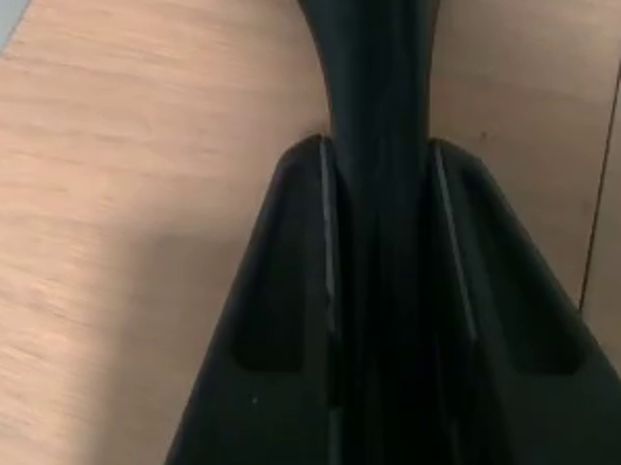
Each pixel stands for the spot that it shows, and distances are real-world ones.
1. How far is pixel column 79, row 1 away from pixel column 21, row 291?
Roughly 7 centimeters
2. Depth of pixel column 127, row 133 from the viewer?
Roughly 15 centimeters
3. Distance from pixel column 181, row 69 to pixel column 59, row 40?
Roughly 3 centimeters
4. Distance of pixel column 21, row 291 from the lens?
Roughly 15 centimeters
